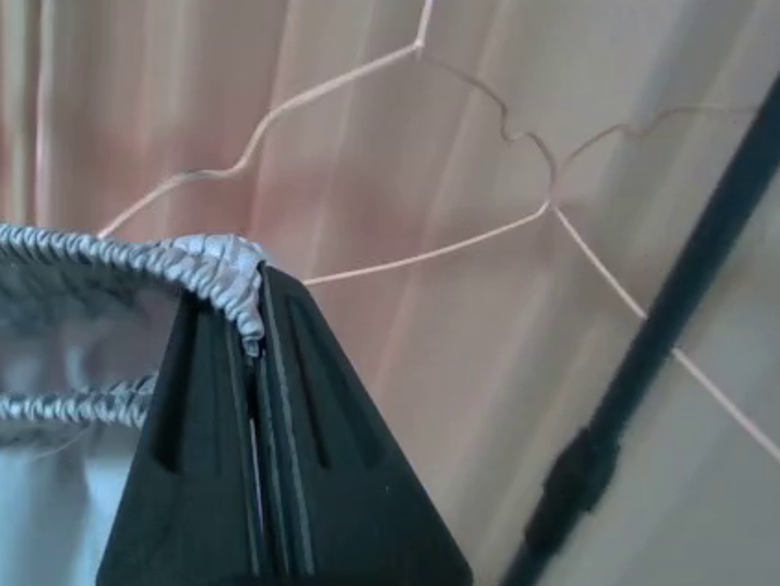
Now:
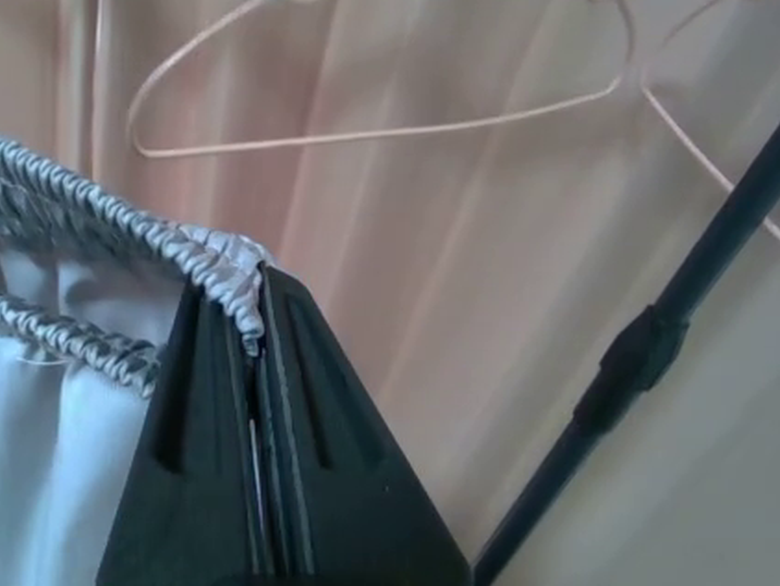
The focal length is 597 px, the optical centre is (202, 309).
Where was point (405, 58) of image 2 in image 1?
[334, 178]
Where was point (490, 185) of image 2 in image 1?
[424, 293]
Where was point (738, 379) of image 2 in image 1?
[671, 467]
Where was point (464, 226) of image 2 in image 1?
[403, 331]
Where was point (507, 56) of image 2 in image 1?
[427, 177]
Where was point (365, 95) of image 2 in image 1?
[299, 212]
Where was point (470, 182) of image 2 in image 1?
[404, 289]
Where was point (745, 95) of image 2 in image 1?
[639, 211]
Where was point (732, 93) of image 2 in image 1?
[628, 209]
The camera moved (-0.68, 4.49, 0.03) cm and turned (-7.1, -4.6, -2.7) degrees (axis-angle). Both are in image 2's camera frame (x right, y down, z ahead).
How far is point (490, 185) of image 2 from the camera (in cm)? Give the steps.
In image 1: (424, 293)
Lens distortion: small
Without the rotation = (424, 293) rotated by (7.1, 4.6, 2.7) degrees = (485, 229)
Shift in y = 229 − 185 = 44 px
Pixels from centre = 229 − 309 = -80 px
Depth = (focal length × move down − pixels from centre × move ahead) / shift = (597 × 4.49 − (-80) × 0.03) / 44 = (2680.53 − (-2.4)) / 44 = 2682.93 / 44 = 61.0 cm
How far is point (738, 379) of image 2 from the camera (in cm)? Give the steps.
In image 1: (671, 467)
Lens distortion: too large to triangulate
Depth by eye ≈ 60.9 cm
